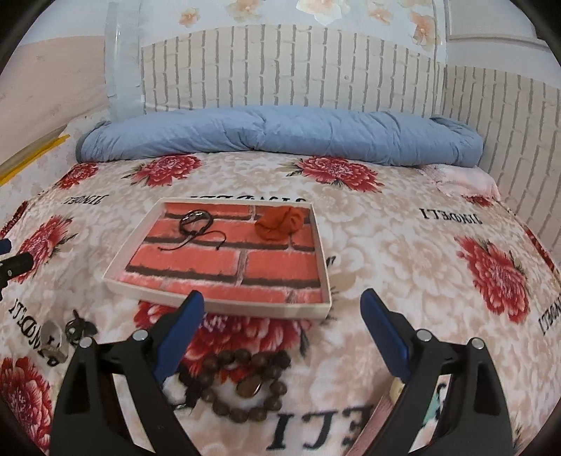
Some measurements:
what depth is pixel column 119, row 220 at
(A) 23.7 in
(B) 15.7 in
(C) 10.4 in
B
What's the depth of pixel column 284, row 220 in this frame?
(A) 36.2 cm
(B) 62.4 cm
A
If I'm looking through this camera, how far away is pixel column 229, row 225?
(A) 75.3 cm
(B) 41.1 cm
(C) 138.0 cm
B
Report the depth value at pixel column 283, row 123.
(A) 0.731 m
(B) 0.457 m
A
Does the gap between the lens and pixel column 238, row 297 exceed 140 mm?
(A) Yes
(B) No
A
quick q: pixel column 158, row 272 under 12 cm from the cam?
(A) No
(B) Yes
A
